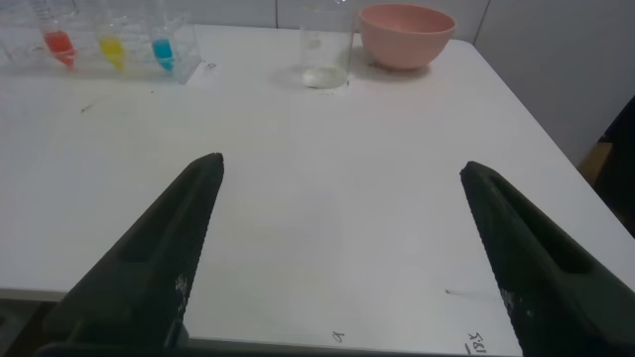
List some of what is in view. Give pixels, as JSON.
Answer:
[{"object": "clear beaker", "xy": [325, 50]}]

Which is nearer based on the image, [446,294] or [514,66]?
[446,294]

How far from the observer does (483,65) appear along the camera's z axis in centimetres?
55.3

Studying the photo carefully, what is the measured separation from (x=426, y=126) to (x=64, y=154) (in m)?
0.415

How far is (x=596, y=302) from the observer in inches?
2.66

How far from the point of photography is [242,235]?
272 millimetres

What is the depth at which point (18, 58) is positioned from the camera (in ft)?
1.673

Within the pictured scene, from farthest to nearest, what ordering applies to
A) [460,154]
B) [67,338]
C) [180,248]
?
[460,154] → [180,248] → [67,338]

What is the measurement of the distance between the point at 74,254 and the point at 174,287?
9.08 inches

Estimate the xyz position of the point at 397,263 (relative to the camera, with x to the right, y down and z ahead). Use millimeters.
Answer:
(65, 65, 257)

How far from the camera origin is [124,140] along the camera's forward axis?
361mm

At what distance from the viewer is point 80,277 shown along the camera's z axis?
9.28 inches

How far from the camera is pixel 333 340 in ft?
0.691

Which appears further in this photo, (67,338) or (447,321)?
(447,321)

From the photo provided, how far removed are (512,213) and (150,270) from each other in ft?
0.317

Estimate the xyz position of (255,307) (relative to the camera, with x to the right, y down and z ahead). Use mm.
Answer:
(-42, 88, 225)

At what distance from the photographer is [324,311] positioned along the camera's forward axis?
22.5 centimetres

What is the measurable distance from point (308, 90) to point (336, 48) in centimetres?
7.0
